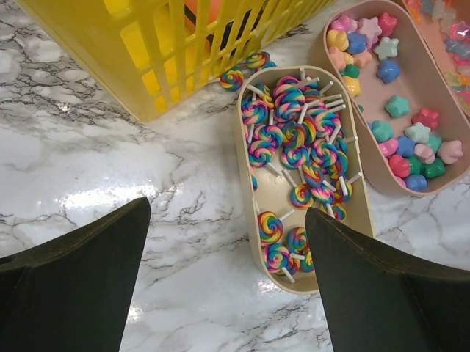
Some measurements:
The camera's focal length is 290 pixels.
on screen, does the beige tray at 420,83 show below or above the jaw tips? above
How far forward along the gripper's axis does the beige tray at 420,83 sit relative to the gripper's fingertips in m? about 0.181 m
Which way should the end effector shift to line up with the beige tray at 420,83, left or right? right
